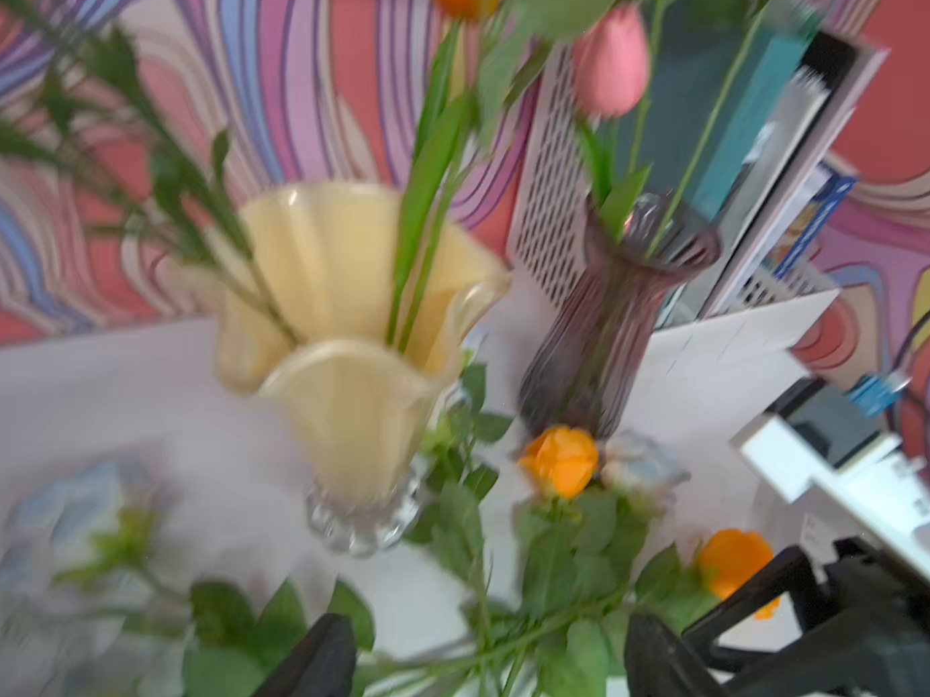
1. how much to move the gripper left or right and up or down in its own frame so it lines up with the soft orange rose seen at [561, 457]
right by 6.5 cm, down by 13.4 cm
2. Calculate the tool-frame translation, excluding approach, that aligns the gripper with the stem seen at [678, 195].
right by 14.0 cm, up by 5.6 cm
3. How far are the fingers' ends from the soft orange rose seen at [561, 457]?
29.2 cm
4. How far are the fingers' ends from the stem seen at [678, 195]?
32.4 cm
